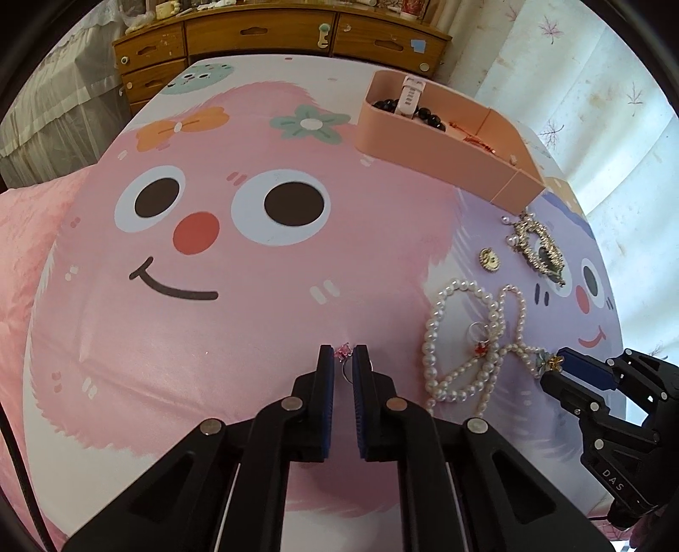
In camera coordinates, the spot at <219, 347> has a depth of 12.8 cm.
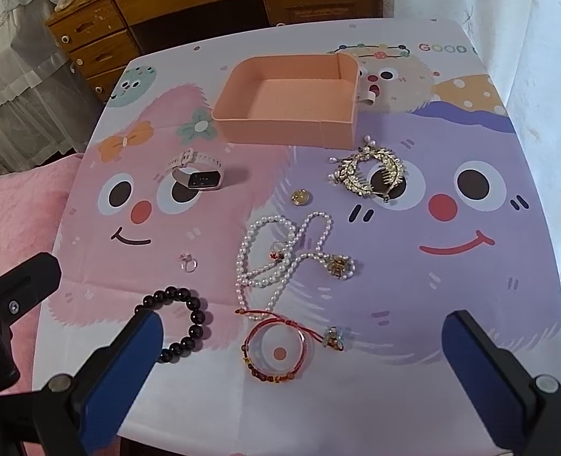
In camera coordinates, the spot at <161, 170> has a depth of 43.3 cm.
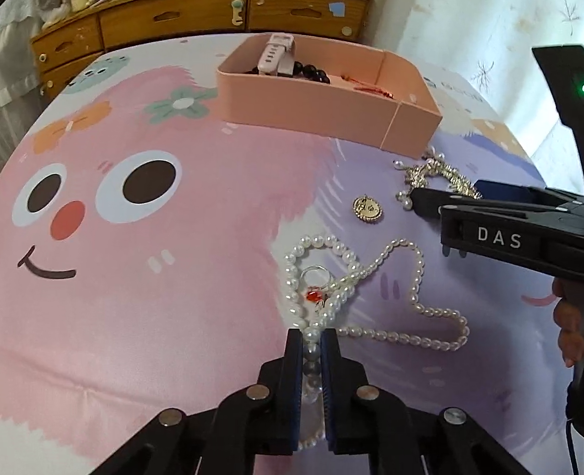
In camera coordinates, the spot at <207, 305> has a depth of 13.7 cm.
